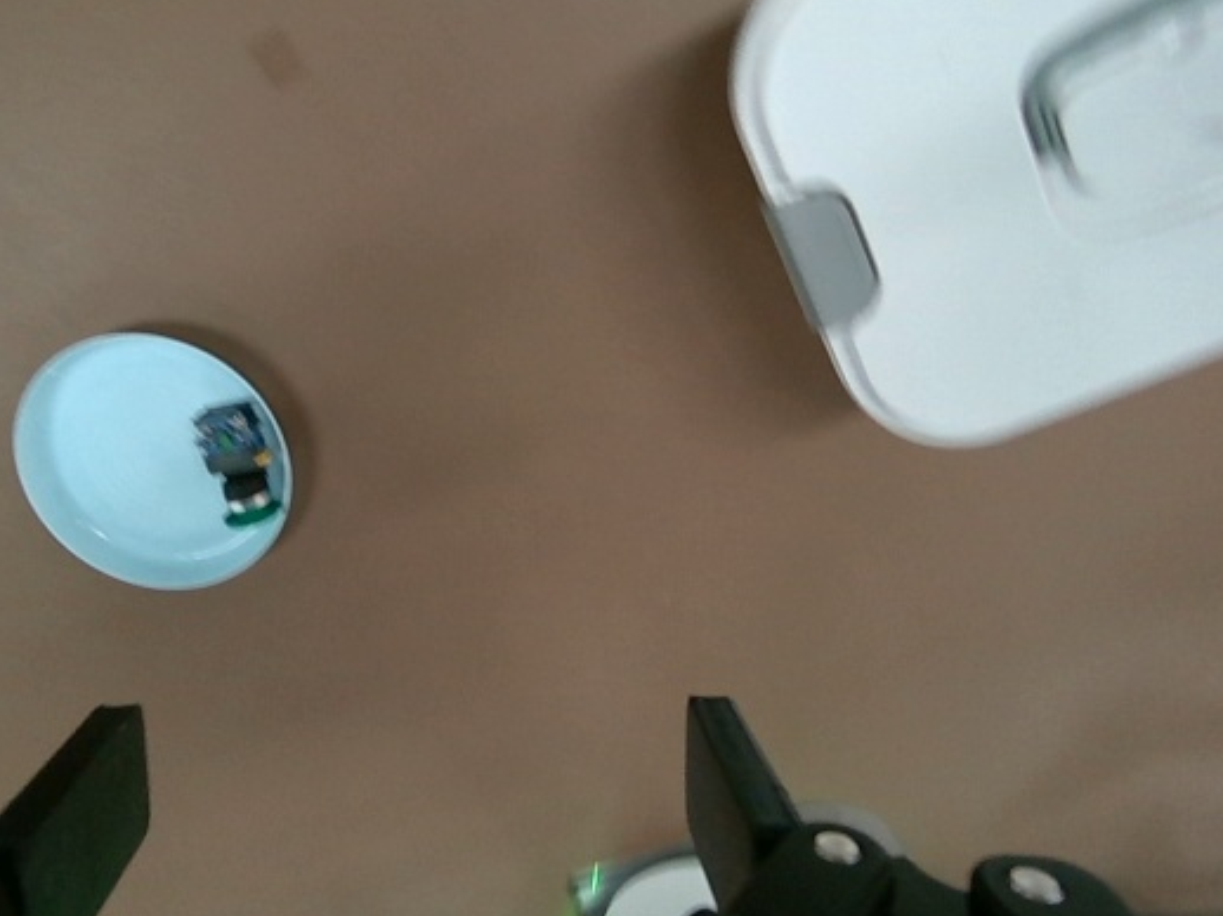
Input: How wide does the plate located at x=112, y=473 measure? Answer in meters. Number only.
Output: 0.188
Input: Need the farther of the plate located at x=112, y=473 and the lid located at x=983, y=67 from the camera.
Output: plate
